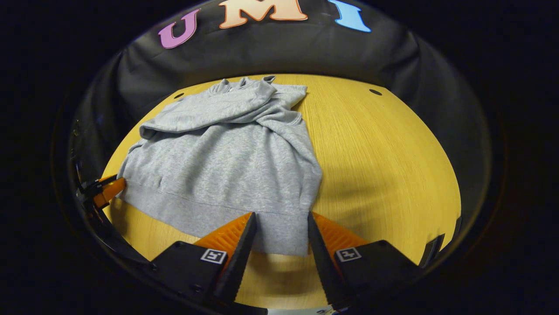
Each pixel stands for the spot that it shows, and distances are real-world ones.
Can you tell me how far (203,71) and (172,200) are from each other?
26.94 inches

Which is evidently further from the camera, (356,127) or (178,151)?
(356,127)

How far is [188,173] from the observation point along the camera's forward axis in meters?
0.169

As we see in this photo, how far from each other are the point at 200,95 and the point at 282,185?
1.359 ft

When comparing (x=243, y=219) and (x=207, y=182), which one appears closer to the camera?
(x=243, y=219)

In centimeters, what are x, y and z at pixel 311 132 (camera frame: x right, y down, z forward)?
(5.3, -5.6, 23.4)

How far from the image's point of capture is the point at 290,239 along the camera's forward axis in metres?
0.125

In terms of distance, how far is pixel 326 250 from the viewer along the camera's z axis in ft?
0.241

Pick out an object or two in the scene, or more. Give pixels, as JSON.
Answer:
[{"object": "band", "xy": [197, 215]}]

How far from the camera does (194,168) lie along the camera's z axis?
178 millimetres

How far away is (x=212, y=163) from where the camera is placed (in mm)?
194

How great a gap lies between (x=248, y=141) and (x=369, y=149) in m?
0.203

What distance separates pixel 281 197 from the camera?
15.8 cm

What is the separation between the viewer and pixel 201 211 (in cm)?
14.2

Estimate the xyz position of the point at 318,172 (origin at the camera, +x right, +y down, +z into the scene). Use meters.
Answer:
(0.048, 0.016, 0.170)

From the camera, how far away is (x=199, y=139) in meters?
0.203

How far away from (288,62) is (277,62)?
45 mm

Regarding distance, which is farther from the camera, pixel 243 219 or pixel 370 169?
pixel 370 169
